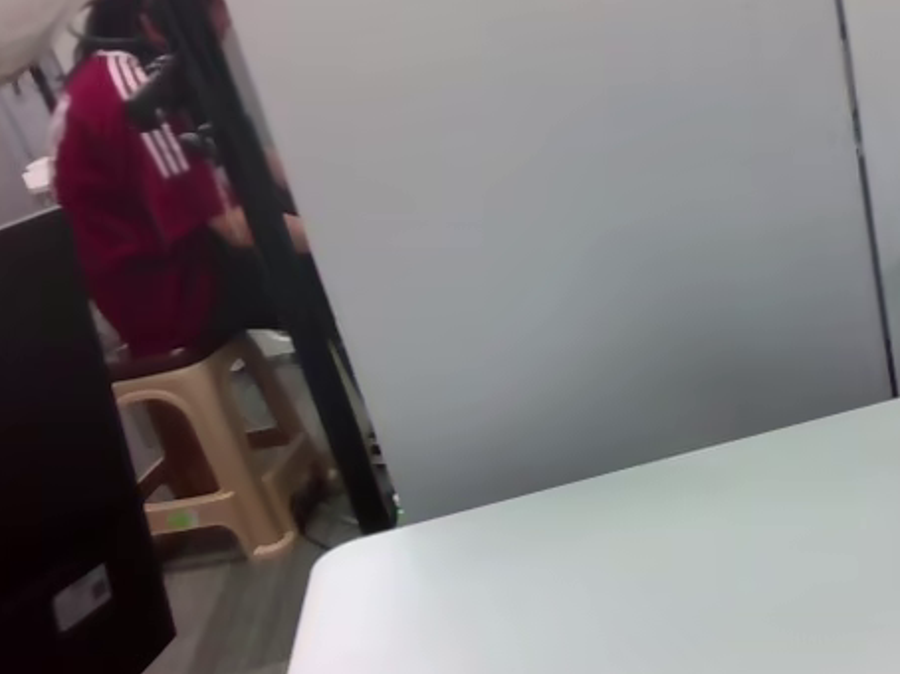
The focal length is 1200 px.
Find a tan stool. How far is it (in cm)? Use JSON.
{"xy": [250, 502], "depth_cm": 239.2}
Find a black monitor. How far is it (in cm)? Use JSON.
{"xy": [70, 607], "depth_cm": 84.1}
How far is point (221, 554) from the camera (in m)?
2.478
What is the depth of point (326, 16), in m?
0.745
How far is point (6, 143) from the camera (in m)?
2.855
